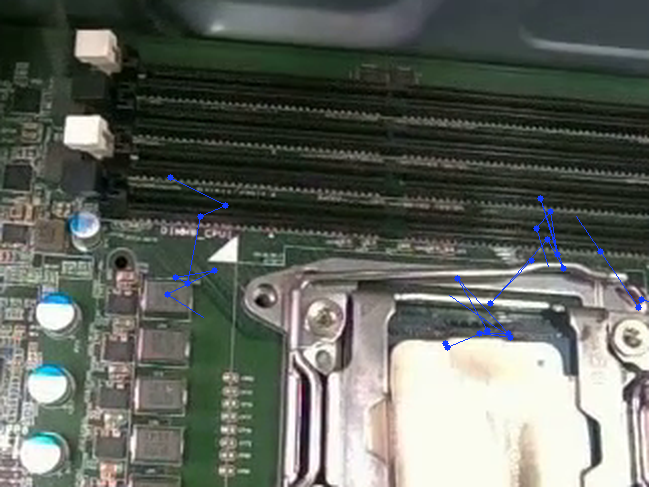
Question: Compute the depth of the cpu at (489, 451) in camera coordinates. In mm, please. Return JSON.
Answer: {"answer_mm": 173}

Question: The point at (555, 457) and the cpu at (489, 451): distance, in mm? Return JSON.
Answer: {"answer_mm": 15}

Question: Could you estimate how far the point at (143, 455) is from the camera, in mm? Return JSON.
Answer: {"answer_mm": 161}

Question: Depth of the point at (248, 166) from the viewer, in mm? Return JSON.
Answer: {"answer_mm": 186}

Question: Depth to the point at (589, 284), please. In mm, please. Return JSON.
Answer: {"answer_mm": 192}

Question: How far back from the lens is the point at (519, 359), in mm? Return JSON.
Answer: {"answer_mm": 180}

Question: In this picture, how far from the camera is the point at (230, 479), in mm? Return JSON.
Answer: {"answer_mm": 170}

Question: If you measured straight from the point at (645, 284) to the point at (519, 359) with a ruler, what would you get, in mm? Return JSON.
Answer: {"answer_mm": 42}

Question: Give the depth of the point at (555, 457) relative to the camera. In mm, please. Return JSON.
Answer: {"answer_mm": 176}

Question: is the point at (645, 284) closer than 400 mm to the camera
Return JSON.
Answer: {"answer": true}

